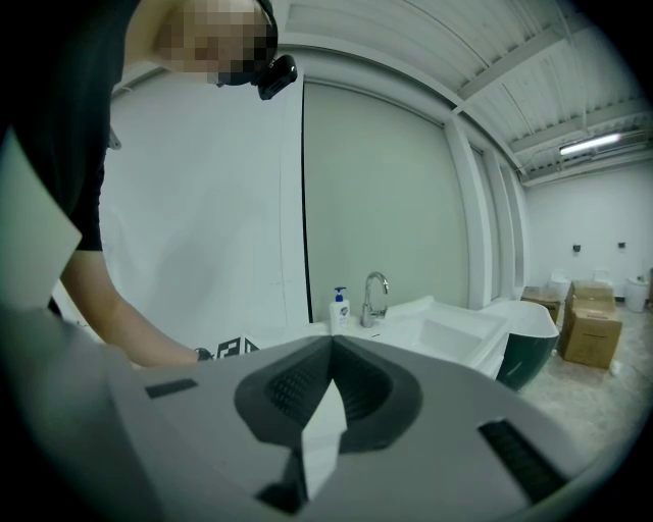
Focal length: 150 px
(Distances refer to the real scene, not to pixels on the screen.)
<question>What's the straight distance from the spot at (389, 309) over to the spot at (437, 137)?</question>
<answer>approximately 1878 mm</answer>
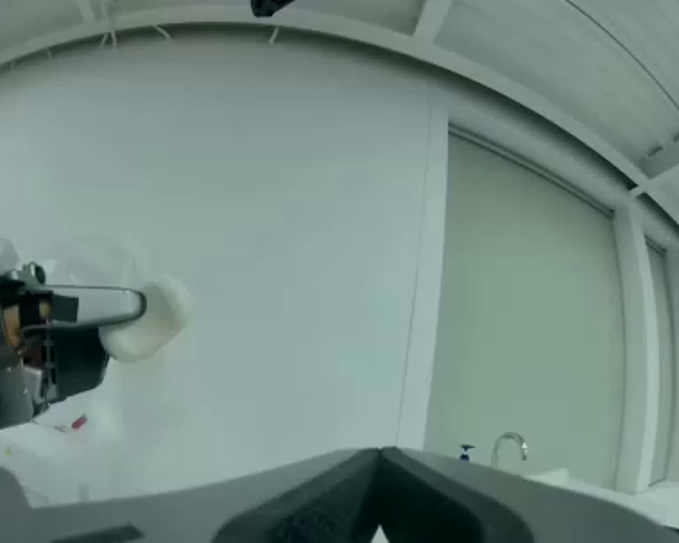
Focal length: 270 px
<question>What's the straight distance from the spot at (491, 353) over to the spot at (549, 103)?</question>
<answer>approximately 1453 mm</answer>
